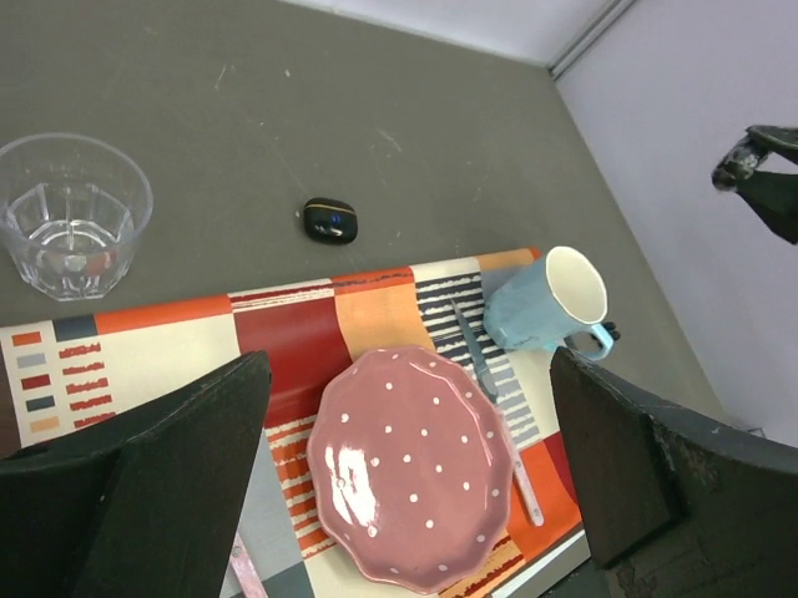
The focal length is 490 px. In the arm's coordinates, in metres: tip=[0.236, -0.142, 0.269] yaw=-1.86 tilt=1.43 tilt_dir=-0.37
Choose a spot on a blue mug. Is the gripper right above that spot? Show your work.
Blue mug: pixel (555, 299)
Going straight down, the gripper lands at: (227, 486)
Offset right in the picture ≈ 0.235 m
Offset up in the picture ≈ 0.166 m
Picture right, in the arm's axes = (cos(yaw), sin(yaw)) = (cos(-1.86), sin(-1.86)) = (-0.285, -0.958)
Picture up, in the arm's axes = (-sin(yaw), cos(yaw)) = (0.958, -0.285)
Move = offset right × picture right + offset up × picture up = 0.235 × (-0.285, -0.958) + 0.166 × (0.958, -0.285) = (0.092, -0.272) m
New position = tip + move = (0.236, -0.142) + (0.092, -0.272) = (0.328, -0.414) m
Distance to move = √(0.092² + (-0.272)²) = 0.287 m
Lined up (within 0.02 m)? 0.287 ≥ 0.02, so no
